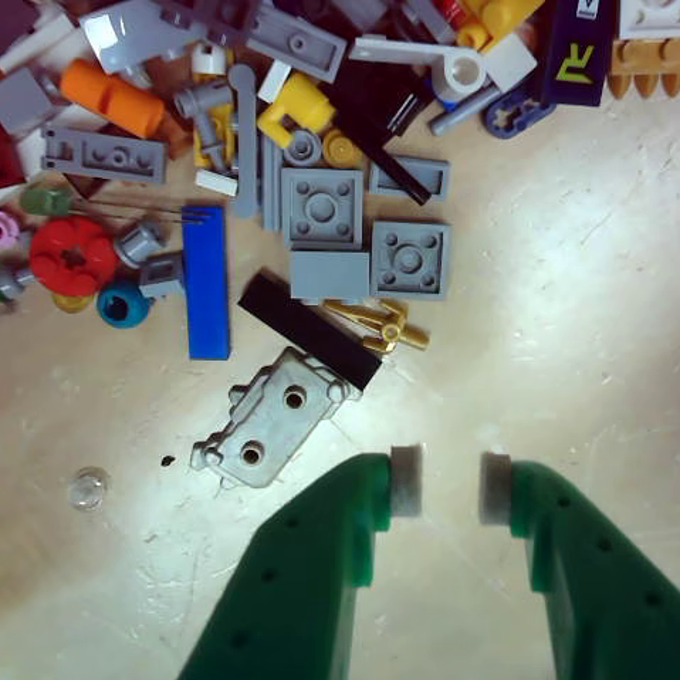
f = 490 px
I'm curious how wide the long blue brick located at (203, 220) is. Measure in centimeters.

Approximately 1.3 cm.

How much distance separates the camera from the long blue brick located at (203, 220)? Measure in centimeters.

Maybe 15.7 cm.

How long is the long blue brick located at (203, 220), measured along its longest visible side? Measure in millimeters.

I'd guess 50 mm.

